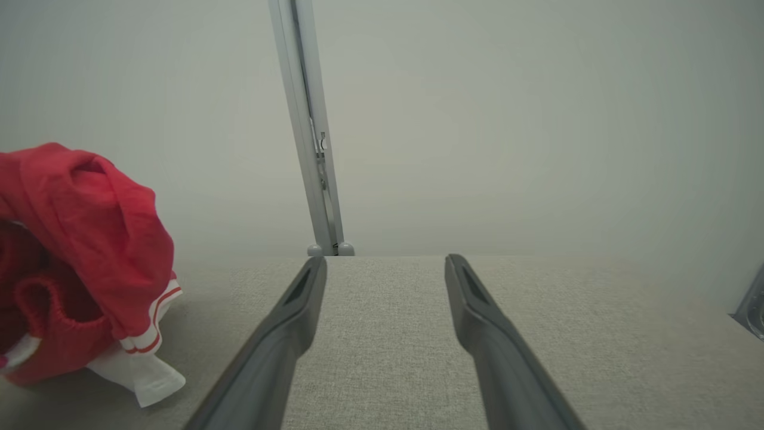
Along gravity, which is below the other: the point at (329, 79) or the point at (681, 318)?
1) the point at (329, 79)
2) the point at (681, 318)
2) the point at (681, 318)

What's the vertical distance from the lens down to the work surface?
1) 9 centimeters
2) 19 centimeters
2) 19 centimeters

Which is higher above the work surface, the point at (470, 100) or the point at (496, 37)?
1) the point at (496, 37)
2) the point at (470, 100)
1) the point at (496, 37)

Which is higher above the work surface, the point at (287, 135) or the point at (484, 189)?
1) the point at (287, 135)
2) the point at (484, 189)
1) the point at (287, 135)

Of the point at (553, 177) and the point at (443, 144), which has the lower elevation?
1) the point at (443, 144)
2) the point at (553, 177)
2) the point at (553, 177)

